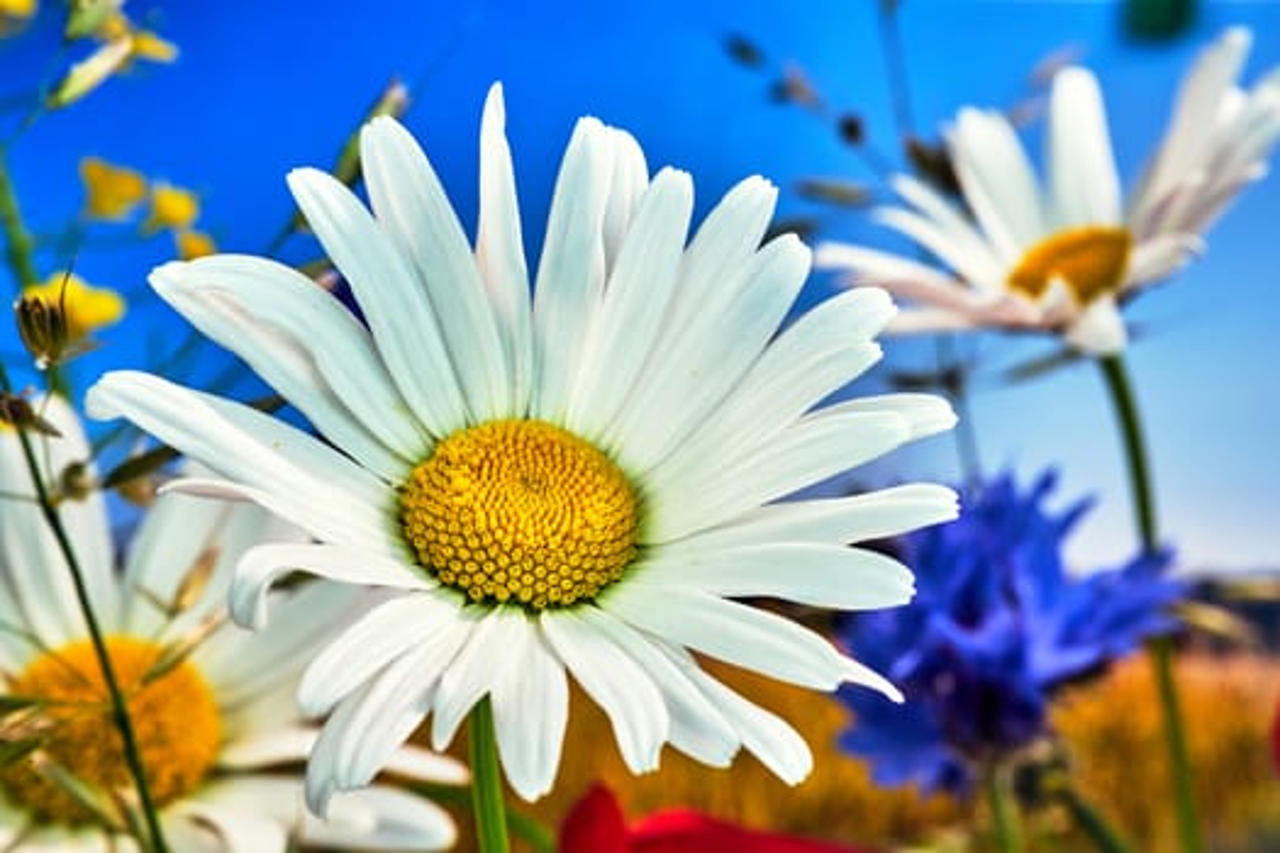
Looking through the camera, the pollen disc florets at <520, 515> is about 188 millimetres away.
Measured point to point, the pollen disc florets at <520, 515> and the white daisy at <552, 454> are 5 millimetres apart.
A grasp on the pollen disc florets at <520, 515> requires a jaw opening of about 14 millimetres.
Of the blue cornflower and the white petal at <505, 252>, the camera is closer to the white petal.
The white daisy at <552, 454> has a width of 49 millimetres.
In the real scene, the white petal at <505, 252> and the blue cornflower at <993, 634> are separated by 134 millimetres, point to point.
Along its longest axis, the white petal at <505, 252> measures 20 millimetres.
